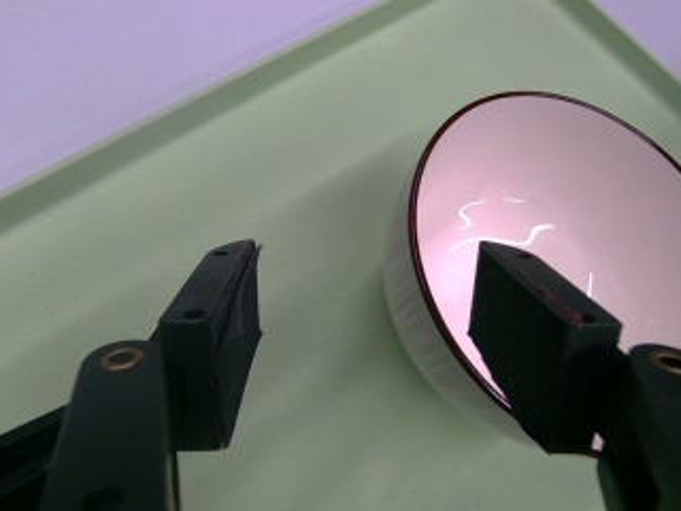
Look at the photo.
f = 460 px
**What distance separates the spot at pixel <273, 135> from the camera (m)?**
0.266 meters.

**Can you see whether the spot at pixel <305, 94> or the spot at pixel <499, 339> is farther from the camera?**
The spot at pixel <305, 94>.

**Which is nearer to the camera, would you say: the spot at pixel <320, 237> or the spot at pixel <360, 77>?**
The spot at pixel <320, 237>.

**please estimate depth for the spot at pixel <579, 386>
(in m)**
0.079 meters.

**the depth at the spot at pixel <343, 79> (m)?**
0.293 meters.

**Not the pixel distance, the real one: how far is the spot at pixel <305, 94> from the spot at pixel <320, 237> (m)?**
0.092 meters.

